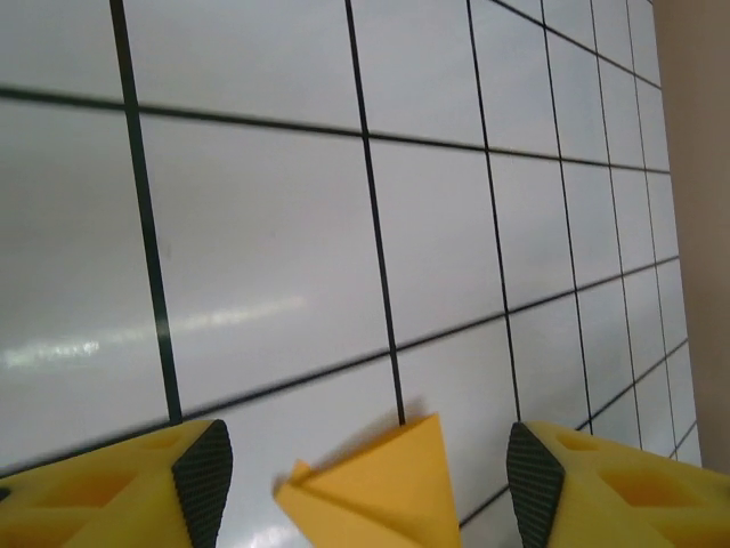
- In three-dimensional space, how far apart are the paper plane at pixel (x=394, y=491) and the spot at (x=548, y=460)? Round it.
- approx 14 cm
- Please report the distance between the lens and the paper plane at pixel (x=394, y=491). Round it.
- 19 cm.
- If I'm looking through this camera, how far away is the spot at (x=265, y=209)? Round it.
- That's 17 cm.
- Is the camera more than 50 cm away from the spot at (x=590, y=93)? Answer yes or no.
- No
